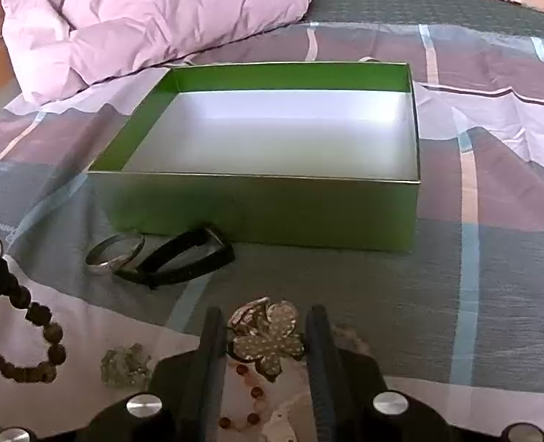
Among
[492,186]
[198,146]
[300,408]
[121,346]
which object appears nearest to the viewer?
[300,408]

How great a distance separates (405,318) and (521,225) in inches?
5.72

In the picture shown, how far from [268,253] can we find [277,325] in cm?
24.0

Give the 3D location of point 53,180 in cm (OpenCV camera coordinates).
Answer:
(-24.5, -4.4, 45.9)

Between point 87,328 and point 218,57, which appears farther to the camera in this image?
point 218,57

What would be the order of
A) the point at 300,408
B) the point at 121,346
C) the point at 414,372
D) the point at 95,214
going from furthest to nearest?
1. the point at 95,214
2. the point at 121,346
3. the point at 414,372
4. the point at 300,408

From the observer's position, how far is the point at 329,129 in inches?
19.19

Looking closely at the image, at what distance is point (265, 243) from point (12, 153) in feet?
1.360

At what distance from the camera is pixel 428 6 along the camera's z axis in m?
0.807

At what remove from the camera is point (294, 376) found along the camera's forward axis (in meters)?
0.285

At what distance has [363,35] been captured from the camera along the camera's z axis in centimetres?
69.1

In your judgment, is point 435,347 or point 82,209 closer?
point 435,347

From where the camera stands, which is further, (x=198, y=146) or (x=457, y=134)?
(x=198, y=146)

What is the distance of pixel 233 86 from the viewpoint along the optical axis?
504 mm

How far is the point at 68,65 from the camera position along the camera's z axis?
24.13 inches

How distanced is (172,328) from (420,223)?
8.73 inches

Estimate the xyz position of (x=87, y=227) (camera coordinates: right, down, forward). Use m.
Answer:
(-0.182, 0.008, 0.417)

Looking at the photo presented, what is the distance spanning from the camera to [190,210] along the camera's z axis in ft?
1.198

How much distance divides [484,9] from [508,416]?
0.832m

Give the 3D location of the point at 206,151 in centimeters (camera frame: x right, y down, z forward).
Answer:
(-7.2, -7.6, 48.7)

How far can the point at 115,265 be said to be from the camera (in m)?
0.362

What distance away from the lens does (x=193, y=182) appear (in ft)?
1.119

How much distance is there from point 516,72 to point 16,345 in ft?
2.264
